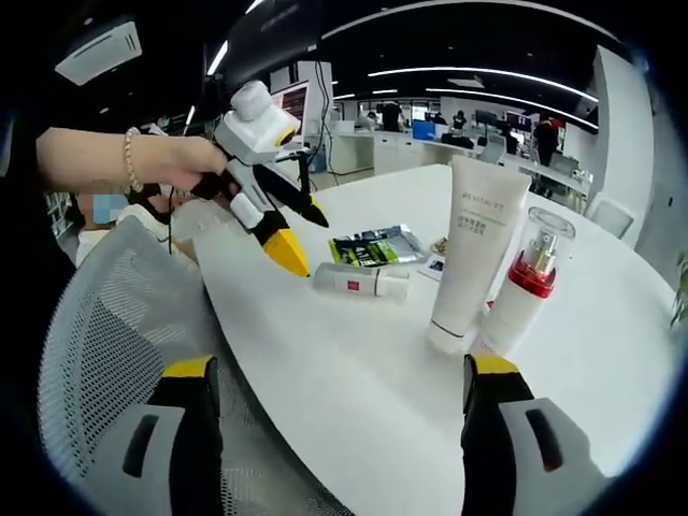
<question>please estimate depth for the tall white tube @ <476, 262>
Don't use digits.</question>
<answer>fifteen centimetres</answer>
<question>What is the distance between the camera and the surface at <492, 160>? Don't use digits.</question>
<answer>one hundred fifty-six centimetres</answer>
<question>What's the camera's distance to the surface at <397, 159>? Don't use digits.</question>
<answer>two hundred sixty-nine centimetres</answer>
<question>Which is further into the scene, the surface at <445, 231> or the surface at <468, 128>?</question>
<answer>the surface at <468, 128></answer>
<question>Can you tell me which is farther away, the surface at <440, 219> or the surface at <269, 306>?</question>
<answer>the surface at <440, 219></answer>
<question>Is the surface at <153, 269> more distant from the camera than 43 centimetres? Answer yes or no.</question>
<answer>no</answer>
